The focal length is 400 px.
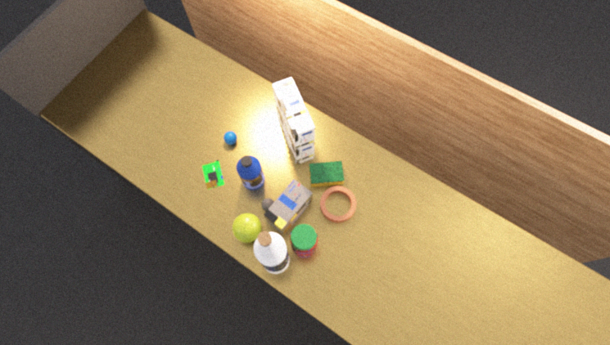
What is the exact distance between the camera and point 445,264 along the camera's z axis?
1.105 metres

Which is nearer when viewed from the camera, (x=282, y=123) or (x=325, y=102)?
(x=282, y=123)

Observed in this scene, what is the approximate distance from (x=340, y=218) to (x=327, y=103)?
2.041 feet

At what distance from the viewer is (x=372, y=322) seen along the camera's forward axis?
1.053 m

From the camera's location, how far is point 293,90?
1.070 m

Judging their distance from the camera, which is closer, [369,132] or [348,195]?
[348,195]

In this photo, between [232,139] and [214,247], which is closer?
[232,139]

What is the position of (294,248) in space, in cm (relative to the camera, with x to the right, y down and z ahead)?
(-2.8, 19.5, 102.9)

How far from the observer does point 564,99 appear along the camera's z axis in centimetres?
203.3

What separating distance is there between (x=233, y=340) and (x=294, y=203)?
868 mm

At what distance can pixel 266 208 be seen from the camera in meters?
1.132

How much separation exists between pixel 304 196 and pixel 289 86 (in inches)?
11.92

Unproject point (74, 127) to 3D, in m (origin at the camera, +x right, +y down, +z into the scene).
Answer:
(-0.751, -0.148, 1.270)

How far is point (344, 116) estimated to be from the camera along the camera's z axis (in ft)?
5.264

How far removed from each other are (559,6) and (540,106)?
166.2 centimetres

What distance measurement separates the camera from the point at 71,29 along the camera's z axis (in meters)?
1.232

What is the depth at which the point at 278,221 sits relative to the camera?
1078mm
